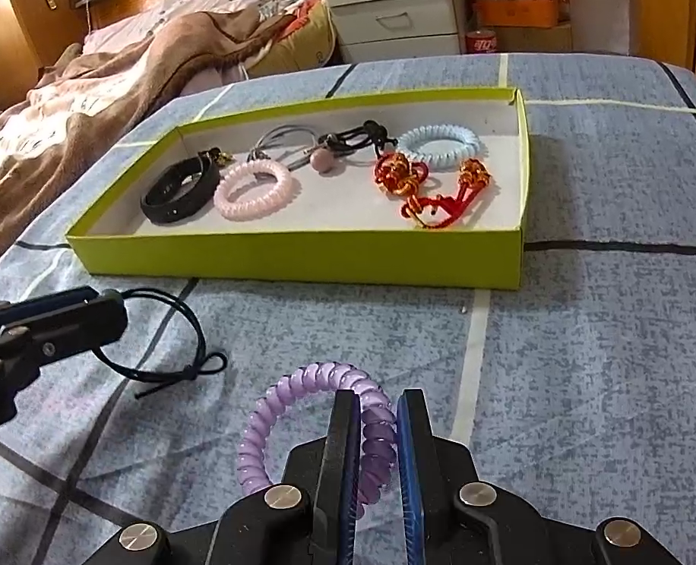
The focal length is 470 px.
What's the distance to pixel [1, 473] from the camera position? In cm, please. Format: JSON -> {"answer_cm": 17.8}
Estimate how far from the lens pixel [235, 407] is. In cm, please. Format: JSON -> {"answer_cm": 18.5}
Depth to pixel [516, 36], please. In cm, please. Format: JSON -> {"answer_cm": 136.9}
Between pixel [89, 242] and pixel [145, 355], which is further from where the shot was taken? Format: JSON -> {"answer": "pixel [89, 242]"}
